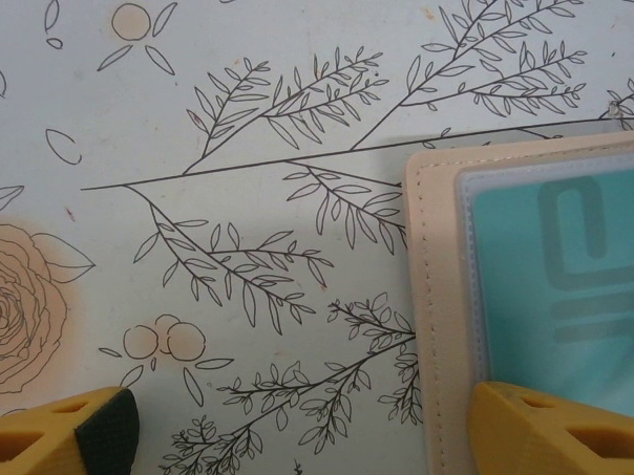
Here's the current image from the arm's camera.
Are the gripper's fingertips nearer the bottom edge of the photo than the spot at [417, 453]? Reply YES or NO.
NO
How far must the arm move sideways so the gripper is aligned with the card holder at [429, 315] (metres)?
right: 0.030 m
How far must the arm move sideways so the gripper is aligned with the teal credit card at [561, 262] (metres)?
right: 0.059 m
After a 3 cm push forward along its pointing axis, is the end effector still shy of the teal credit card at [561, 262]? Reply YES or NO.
NO
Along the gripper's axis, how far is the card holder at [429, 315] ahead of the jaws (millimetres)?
13 mm
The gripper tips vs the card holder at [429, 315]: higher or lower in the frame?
lower
